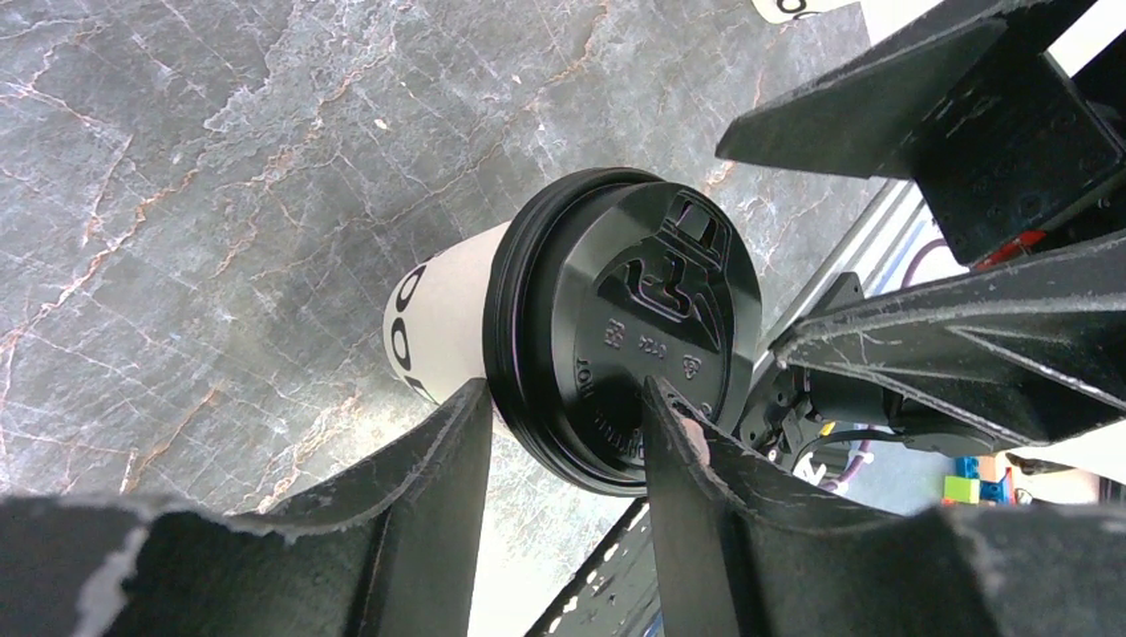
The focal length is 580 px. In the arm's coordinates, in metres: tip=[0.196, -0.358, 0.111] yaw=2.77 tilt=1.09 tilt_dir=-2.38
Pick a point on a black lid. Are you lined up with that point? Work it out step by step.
Black lid: pixel (623, 301)
Where the gripper would land if lowered vertically: (564, 391)
Offset right in the image ≈ 0.008 m
Offset up in the image ≈ 0.023 m
Image right, in the arm's axes = (cos(yaw), sin(yaw)) = (cos(2.77), sin(2.77)) = (-0.932, 0.363)
Image up, in the arm's axes = (-sin(yaw), cos(yaw)) = (-0.363, -0.932)
Move = offset right × image right + offset up × image up = 0.008 × (-0.932, 0.363) + 0.023 × (-0.363, -0.932) = (-0.016, -0.019) m
Goal = tip + move = (0.196, -0.358) + (-0.016, -0.019) = (0.180, -0.377) m
Length of the move = √((-0.016)² + (-0.019)²) = 0.025 m
Lined up (within 0.02 m)? 0.025 ≥ 0.02, so no
